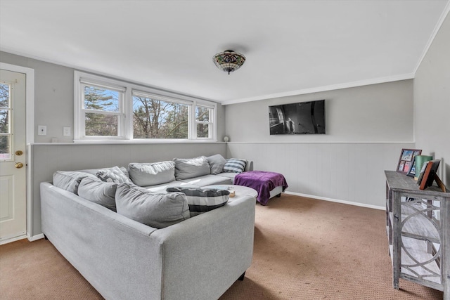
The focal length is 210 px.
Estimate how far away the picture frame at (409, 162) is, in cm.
238.3
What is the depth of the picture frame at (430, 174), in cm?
154.9
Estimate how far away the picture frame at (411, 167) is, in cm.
211.3
